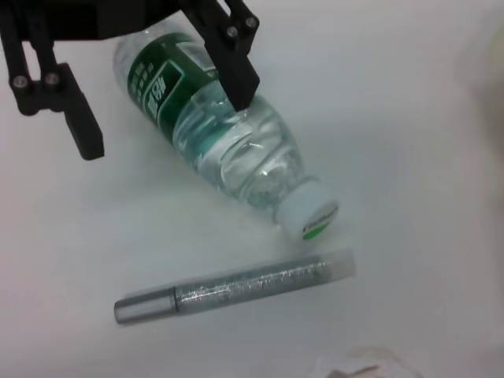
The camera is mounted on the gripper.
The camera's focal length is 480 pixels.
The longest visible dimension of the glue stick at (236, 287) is 13.1 centimetres.
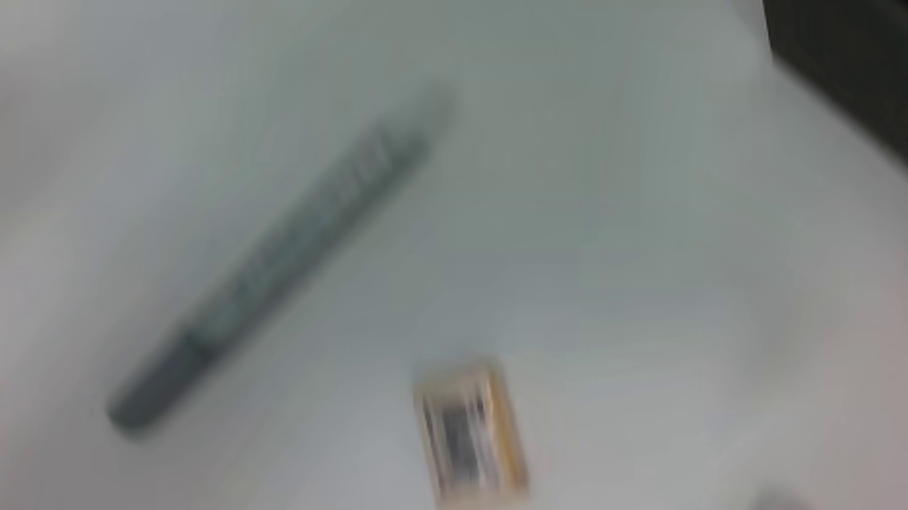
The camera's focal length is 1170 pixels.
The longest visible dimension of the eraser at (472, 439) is 3.5 centimetres.
